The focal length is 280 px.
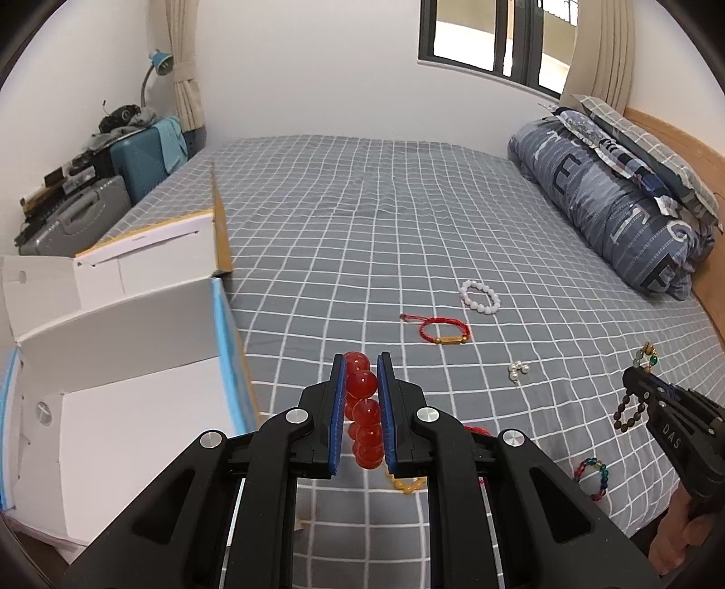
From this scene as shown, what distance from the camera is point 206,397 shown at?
27.0 centimetres

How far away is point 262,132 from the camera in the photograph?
1.037 m

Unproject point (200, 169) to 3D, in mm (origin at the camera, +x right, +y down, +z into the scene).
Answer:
(-614, -490, 851)

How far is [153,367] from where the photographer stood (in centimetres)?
27.4

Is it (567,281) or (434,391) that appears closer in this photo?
(434,391)

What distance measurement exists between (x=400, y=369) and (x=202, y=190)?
82.5 centimetres

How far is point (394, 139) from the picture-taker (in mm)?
1059

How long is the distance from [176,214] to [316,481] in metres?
0.748

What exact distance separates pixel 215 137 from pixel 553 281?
142.8 cm

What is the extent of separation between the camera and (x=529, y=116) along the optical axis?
0.891m

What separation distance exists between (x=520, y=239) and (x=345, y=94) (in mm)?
895

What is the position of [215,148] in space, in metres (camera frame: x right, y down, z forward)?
(-0.638, -0.653, 0.972)

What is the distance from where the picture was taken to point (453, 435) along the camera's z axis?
66 mm

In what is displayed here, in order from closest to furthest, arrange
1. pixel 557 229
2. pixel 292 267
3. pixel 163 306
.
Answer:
pixel 163 306 < pixel 292 267 < pixel 557 229

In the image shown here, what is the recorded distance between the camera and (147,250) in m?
0.388

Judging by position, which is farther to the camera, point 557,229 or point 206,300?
point 557,229

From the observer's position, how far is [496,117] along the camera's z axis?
0.931 metres
